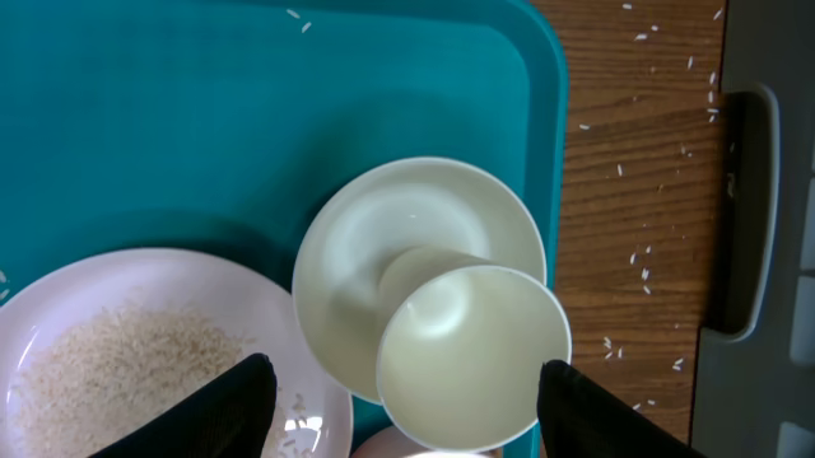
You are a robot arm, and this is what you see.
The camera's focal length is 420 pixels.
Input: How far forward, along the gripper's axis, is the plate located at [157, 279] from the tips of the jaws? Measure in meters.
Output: 0.104 m from the fingertips.
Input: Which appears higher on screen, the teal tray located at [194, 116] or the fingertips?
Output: In the shot, the teal tray located at [194, 116] appears higher than the fingertips.
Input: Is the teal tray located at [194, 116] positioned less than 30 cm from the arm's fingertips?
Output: Yes.
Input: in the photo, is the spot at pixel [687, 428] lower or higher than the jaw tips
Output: In the photo, the spot at pixel [687, 428] appears lower than the jaw tips.
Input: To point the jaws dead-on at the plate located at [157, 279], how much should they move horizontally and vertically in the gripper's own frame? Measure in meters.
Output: In gripper coordinates, pointing the fingers straight at the plate located at [157, 279] calls for a shift of 0.126 m to the left and 0.041 m down.
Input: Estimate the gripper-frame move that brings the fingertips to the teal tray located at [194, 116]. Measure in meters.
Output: The gripper should go 0.107 m to the left, 0.033 m up and 0.139 m forward.
